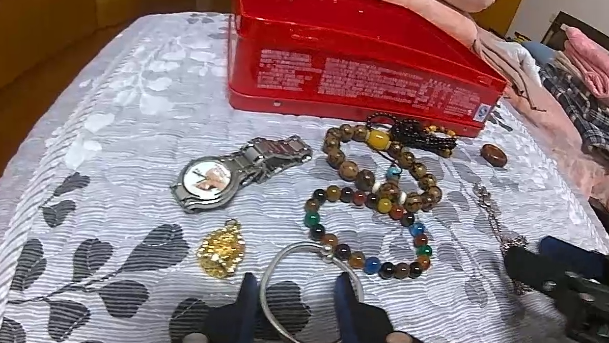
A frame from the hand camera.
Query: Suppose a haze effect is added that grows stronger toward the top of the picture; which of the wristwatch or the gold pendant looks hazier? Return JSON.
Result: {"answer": "the wristwatch"}
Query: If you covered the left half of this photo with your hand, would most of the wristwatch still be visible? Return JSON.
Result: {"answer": "no"}
